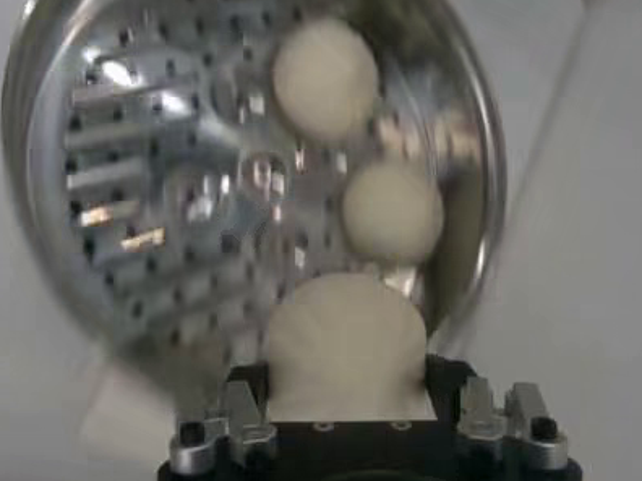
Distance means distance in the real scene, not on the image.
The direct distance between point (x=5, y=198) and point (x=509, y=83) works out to 576 millimeters.
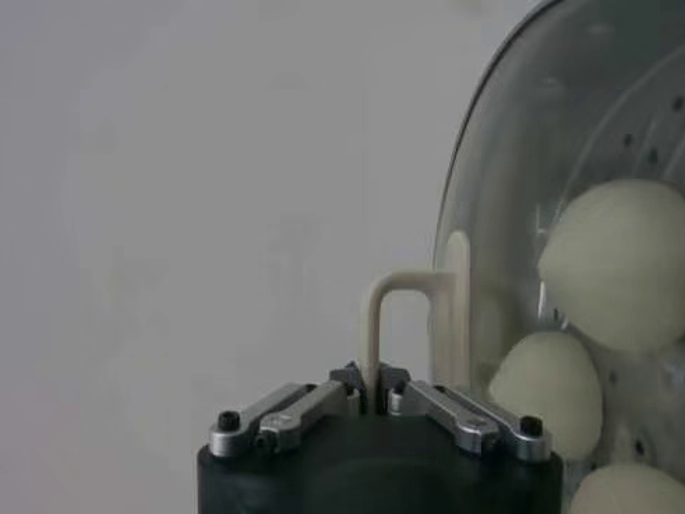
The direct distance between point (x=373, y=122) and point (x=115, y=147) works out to 292 millimeters.
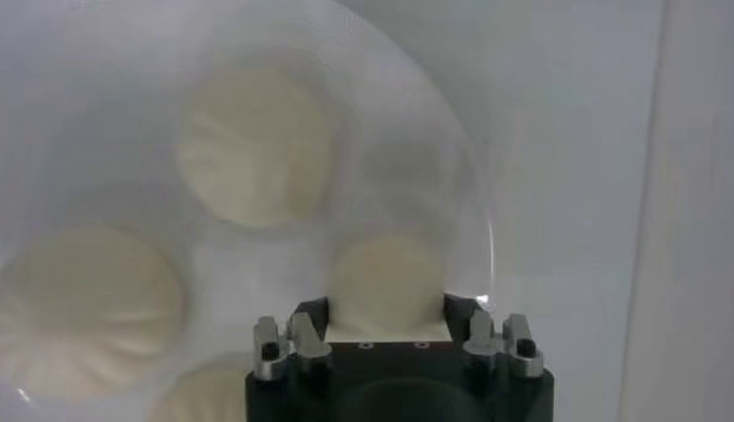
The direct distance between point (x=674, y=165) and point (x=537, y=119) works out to 124 millimeters.
